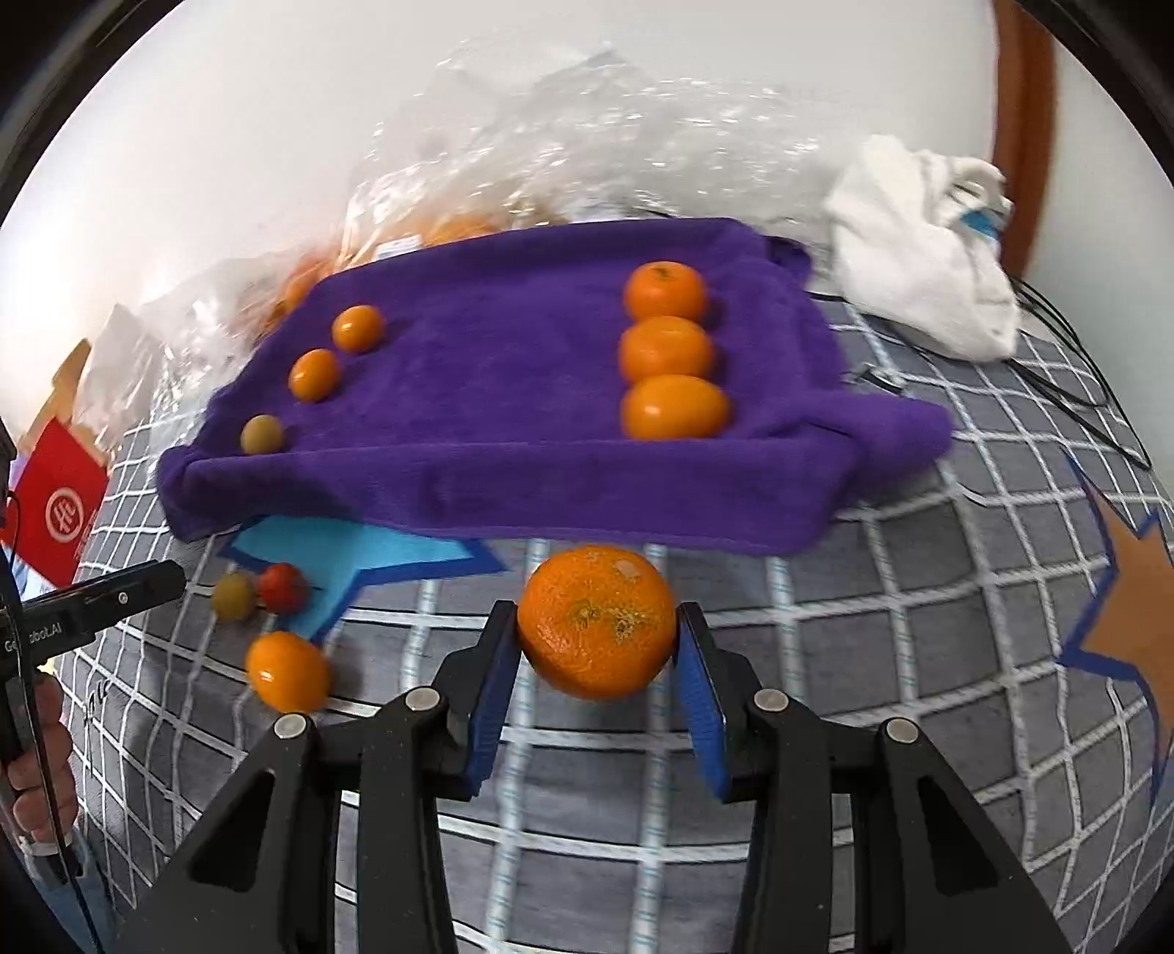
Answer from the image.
1. The orange near x=596, y=624 is how far from the camera? Tell me briefly.
Roughly 10.0 centimeters.
2. How wide is the orange near x=596, y=624 from the gripper's point of view? Answer in a sentence.
That'd be about 3.8 centimeters.
3. distance from camera to the white cloth near x=915, y=220? Tell me briefly.
16.9 centimeters or so.
